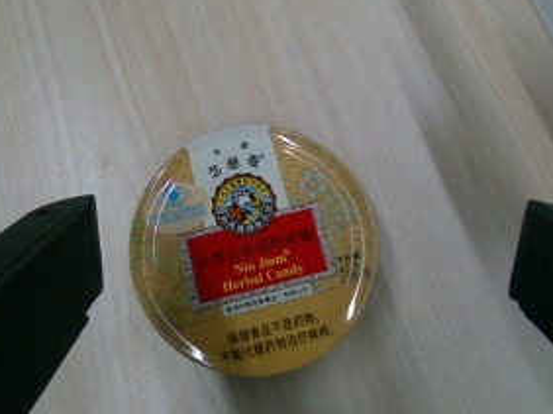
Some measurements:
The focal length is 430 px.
[request] Let's figure out how wide the round candy tin near [251, 236] is. Write numbers in words.
[reply] Seven centimetres
